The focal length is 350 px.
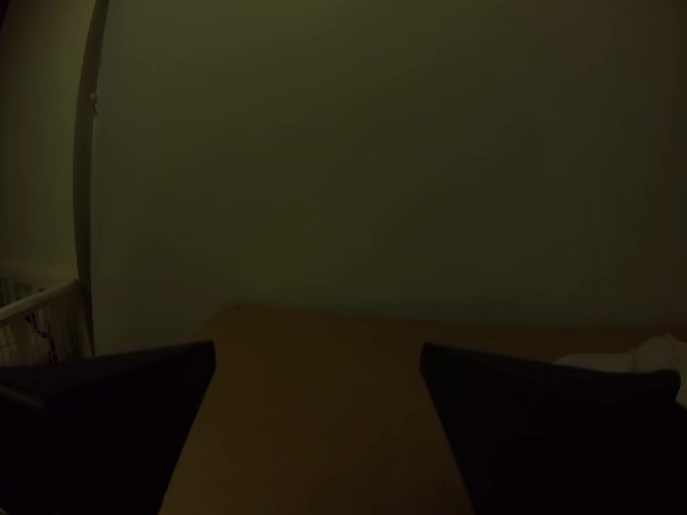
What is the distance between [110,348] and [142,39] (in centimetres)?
68.4

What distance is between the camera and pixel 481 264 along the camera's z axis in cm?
56.5

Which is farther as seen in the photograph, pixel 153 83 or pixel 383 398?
pixel 153 83

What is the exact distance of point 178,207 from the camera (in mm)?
577

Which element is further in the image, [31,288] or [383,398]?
[31,288]

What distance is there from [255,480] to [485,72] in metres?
0.630

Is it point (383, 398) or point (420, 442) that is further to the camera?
point (383, 398)

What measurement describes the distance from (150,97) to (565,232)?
2.644ft

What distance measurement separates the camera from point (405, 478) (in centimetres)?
22.5

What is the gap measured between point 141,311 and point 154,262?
117mm

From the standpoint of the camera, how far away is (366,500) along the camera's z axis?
0.661 ft

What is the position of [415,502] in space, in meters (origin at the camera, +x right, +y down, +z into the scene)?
(0.054, 0.172, 0.199)

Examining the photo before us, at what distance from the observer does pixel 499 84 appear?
1.634 feet

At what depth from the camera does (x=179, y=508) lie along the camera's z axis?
170 millimetres

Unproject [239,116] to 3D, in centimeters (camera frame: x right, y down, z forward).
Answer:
(-17.2, -23.9, 53.8)

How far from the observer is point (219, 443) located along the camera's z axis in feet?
0.801

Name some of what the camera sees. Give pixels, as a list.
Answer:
- shirt (679,366)

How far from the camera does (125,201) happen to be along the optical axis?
22.94 inches
